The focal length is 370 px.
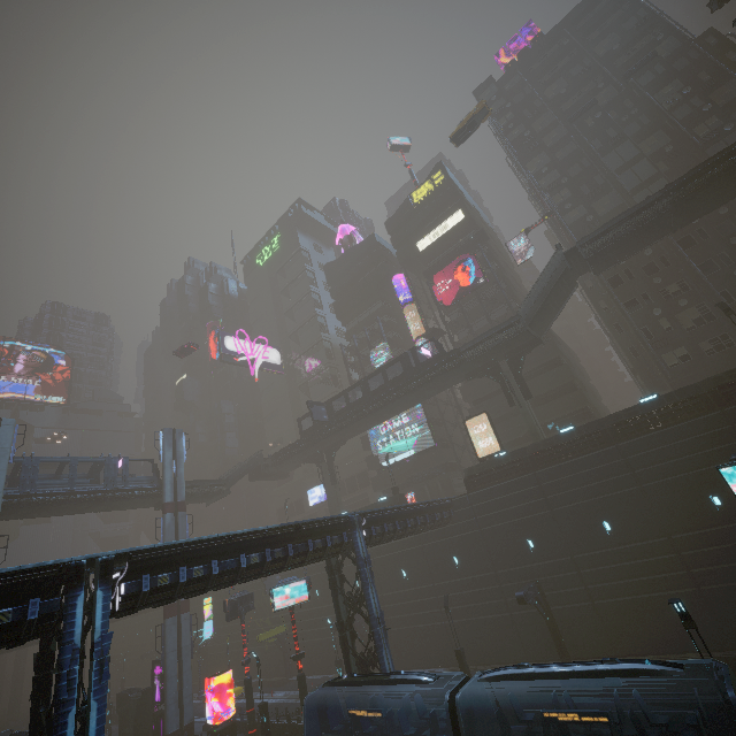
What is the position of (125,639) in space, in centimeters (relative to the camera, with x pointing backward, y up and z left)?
(-6712, -4961, 4416)

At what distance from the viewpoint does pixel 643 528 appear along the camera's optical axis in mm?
23922

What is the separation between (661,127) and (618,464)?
35638mm

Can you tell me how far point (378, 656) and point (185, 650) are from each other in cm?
2331

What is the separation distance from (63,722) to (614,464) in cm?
2992

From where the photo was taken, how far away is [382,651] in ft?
65.0

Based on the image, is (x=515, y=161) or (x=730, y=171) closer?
(x=730, y=171)

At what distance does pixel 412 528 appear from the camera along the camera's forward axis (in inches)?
1081

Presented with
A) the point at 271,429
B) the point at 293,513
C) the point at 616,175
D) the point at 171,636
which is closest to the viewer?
the point at 171,636

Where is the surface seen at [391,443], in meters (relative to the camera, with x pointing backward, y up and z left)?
(-50.19, -10.27, -3.22)

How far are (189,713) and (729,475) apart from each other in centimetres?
4152

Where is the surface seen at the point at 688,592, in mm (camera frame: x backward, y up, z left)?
(-21906, -13383, -19065)

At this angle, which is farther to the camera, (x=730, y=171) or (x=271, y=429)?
(x=271, y=429)

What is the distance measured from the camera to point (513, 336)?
32688mm

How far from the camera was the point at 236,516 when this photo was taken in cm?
7681

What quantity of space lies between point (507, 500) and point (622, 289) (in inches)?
925

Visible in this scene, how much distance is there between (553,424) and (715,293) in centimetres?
1759

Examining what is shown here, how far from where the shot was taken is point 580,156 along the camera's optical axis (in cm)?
4200

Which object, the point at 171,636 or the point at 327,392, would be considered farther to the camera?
the point at 327,392

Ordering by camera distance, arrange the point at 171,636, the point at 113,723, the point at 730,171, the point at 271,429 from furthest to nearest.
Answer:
the point at 271,429
the point at 113,723
the point at 171,636
the point at 730,171

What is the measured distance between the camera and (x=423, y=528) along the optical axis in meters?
28.3

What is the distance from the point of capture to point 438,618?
31.1m

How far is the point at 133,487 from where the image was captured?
120ft
